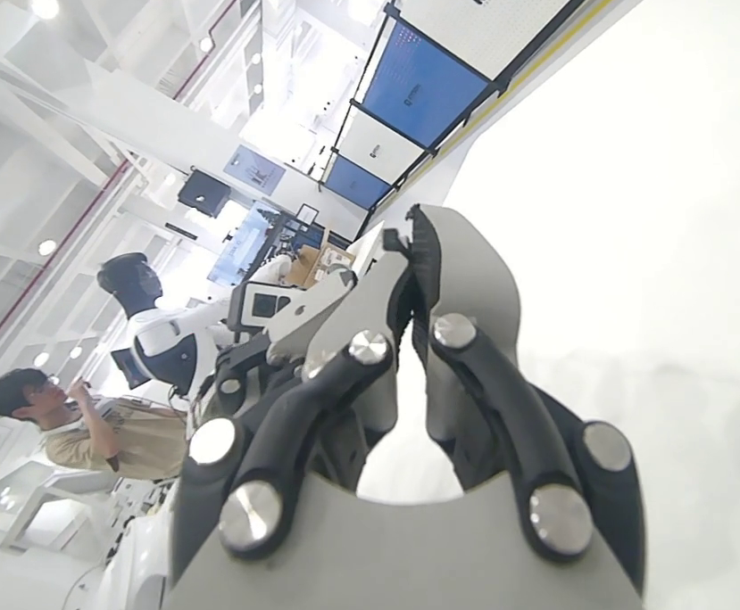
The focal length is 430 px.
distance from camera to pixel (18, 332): 5.87 metres
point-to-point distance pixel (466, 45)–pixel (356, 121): 1.73 metres
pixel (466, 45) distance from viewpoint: 2.57 metres
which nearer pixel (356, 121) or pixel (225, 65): Pixel (356, 121)
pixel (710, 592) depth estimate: 0.14 metres
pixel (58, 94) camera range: 4.38 metres
